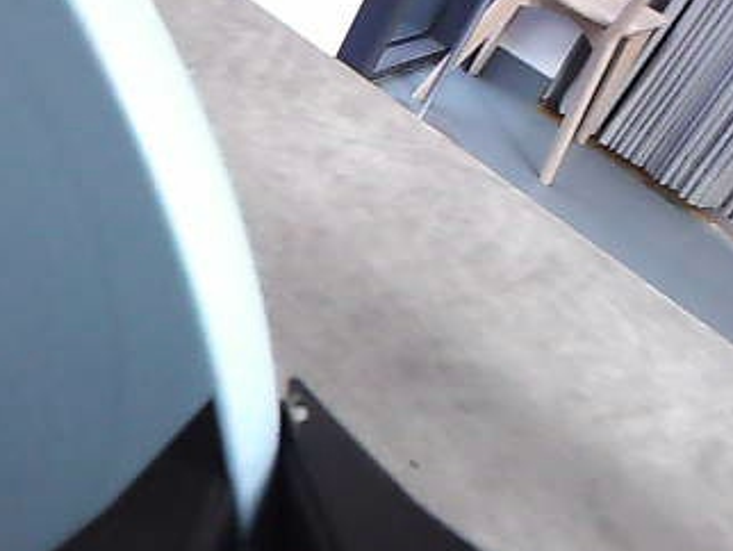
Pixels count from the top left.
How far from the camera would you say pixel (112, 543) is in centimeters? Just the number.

9

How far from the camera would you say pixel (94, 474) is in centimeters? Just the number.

15

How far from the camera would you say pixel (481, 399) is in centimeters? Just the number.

64

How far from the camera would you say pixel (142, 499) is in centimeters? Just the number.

10

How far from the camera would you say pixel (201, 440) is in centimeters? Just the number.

11

